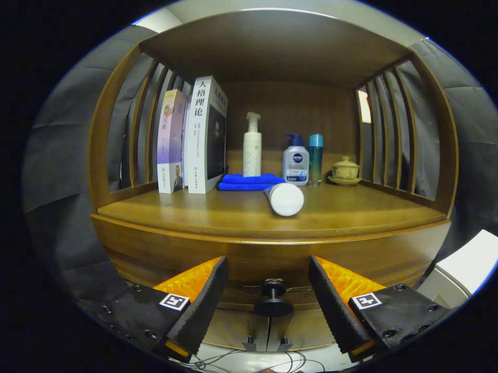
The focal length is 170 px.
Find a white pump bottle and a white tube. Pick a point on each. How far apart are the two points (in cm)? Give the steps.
White pump bottle: pixel (251, 136), depth ≈ 36.3 cm
White tube: pixel (284, 193), depth ≈ 18.2 cm
Difference in the image plane ≈ 15.9 cm
Depth difference = 36.3 − 18.2 = 18.1 cm
Straight-line distance = √(difference in the image plane² + depth difference²) = √(15.9² + 18.1²) = 24.1 cm
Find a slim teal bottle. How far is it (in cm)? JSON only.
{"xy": [316, 140], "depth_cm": 37.3}
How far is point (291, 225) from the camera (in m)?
0.165
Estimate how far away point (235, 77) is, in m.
0.390
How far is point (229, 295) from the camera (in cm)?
15.2
